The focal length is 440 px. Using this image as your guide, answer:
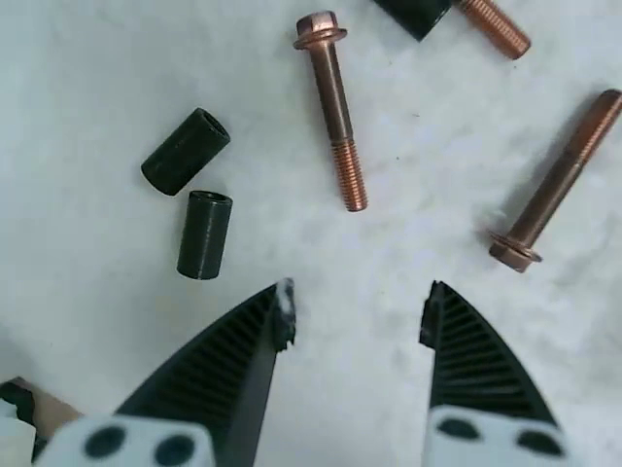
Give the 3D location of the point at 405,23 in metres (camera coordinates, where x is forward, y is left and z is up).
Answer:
(0.157, -0.031, 0.075)

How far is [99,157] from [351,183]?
0.110 m

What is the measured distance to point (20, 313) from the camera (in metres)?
0.208

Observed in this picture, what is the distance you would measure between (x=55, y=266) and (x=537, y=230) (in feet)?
0.679

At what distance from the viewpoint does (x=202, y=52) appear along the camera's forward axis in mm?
178

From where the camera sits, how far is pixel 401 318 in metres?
0.189

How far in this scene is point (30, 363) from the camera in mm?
212

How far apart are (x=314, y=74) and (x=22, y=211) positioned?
14.5 cm

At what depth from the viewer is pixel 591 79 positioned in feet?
0.541

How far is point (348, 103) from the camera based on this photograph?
0.175 metres

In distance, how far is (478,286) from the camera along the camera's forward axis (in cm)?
18.3

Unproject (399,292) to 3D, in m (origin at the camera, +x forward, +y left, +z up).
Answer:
(0.187, -0.034, -0.025)

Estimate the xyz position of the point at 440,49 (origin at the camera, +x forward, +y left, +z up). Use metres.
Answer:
(0.168, -0.046, 0.071)

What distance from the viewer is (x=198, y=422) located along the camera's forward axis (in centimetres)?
8.2

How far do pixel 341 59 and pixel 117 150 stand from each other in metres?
0.102

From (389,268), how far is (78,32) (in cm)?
16.3

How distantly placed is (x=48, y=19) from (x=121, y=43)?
1.34 inches

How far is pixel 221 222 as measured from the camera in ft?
0.580
